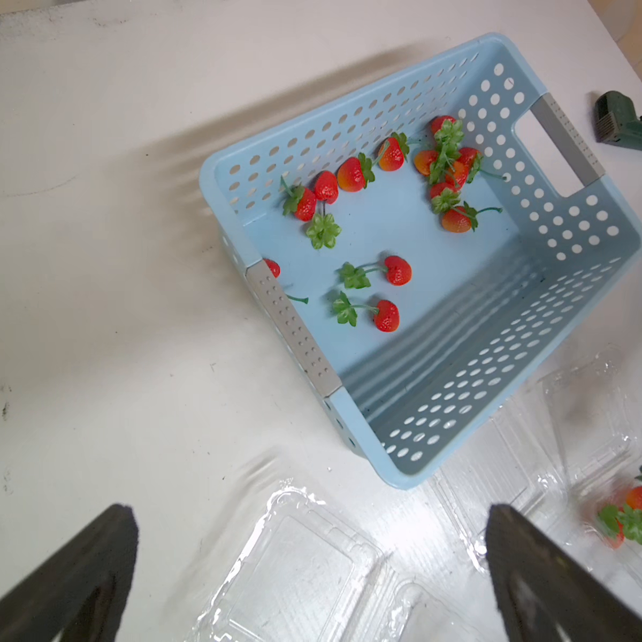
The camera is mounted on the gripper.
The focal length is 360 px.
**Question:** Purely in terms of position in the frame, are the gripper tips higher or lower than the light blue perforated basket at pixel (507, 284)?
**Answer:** lower

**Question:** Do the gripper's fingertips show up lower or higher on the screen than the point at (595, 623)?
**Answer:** higher

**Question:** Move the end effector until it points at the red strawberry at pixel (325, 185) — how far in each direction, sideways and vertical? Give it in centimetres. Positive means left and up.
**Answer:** -1.1, 4.6

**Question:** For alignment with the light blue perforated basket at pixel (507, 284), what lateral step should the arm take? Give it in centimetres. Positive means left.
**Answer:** -18.7

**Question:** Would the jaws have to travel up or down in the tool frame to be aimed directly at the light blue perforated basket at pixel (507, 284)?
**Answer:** down

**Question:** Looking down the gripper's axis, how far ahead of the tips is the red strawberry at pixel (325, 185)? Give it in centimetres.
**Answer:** 25.0

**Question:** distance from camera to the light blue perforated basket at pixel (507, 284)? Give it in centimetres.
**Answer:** 34.3

